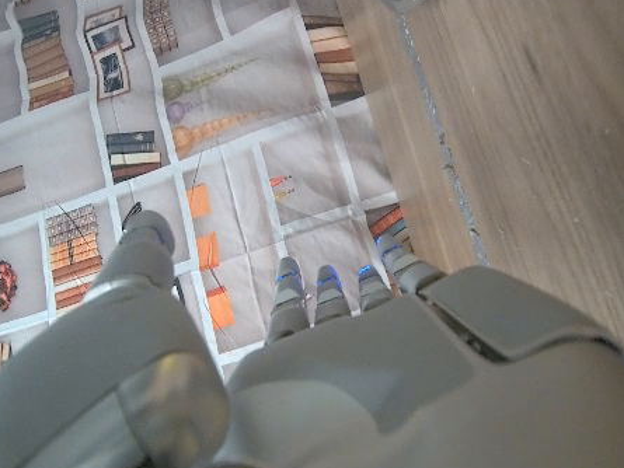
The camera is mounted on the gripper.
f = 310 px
the point at (x=91, y=219) distance from viewpoint (inches):
24
the point at (x=222, y=341) distance from viewpoint (inches):
21
the point at (x=310, y=171) distance from viewpoint (inches):
23
the point at (x=328, y=111) distance from viewpoint (inches):
23
the point at (x=463, y=163) distance from viewpoint (inches):
10
